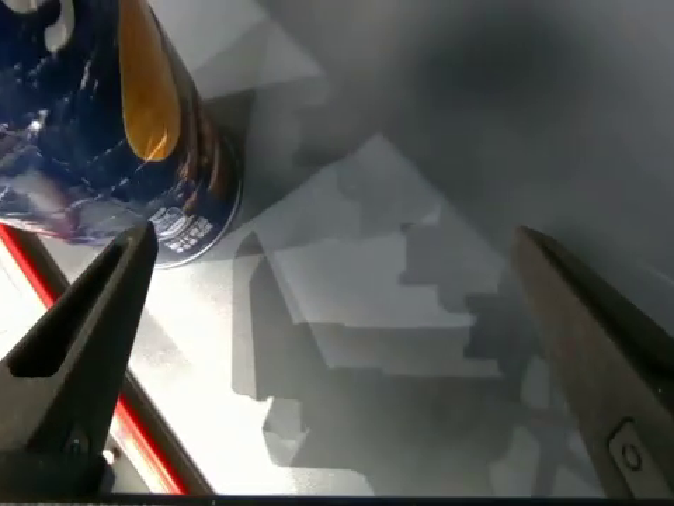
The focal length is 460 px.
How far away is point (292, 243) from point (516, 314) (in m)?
0.097

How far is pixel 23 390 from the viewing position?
0.225ft

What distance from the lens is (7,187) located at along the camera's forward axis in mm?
89

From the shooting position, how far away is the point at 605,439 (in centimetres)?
8.7

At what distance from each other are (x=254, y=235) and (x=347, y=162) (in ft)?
0.174

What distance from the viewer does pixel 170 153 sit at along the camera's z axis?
12.0 centimetres

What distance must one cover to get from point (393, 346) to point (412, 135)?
3.73 inches

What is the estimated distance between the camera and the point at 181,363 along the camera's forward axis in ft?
0.613

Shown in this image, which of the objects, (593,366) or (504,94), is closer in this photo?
(593,366)

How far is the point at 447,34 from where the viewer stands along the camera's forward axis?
224 millimetres

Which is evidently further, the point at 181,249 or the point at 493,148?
the point at 493,148

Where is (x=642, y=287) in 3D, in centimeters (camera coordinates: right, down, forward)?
(12.7, 1.4, 20.0)

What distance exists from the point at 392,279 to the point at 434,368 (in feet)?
0.131

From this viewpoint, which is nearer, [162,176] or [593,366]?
[593,366]

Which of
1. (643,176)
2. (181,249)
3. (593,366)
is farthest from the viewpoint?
(643,176)

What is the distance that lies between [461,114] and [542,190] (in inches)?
1.95

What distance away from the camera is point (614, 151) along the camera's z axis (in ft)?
0.696

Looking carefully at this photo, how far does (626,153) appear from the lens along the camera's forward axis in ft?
0.696

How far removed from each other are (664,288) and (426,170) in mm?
110

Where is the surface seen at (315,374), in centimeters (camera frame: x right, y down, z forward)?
(-0.9, 4.9, 18.6)

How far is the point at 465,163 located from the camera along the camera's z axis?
0.209 meters

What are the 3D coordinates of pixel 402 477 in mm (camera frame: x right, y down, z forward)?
(25, 87, 179)

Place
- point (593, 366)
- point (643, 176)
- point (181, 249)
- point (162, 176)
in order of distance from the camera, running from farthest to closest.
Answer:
1. point (643, 176)
2. point (181, 249)
3. point (162, 176)
4. point (593, 366)
